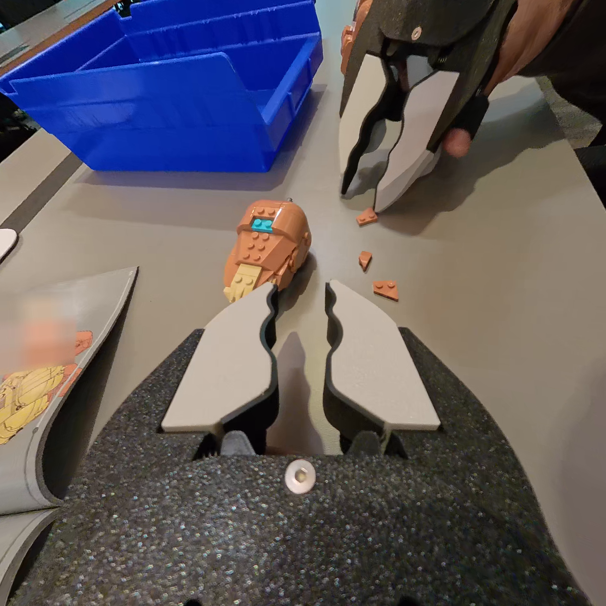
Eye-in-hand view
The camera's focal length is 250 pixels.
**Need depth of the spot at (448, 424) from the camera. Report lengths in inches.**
It's 2.5 in away.

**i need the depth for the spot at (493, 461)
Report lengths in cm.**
5.6 cm, roughly.

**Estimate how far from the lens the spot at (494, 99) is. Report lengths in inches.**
The camera is 10.5 in from the spot at (494, 99).

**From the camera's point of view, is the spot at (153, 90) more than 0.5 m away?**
No.

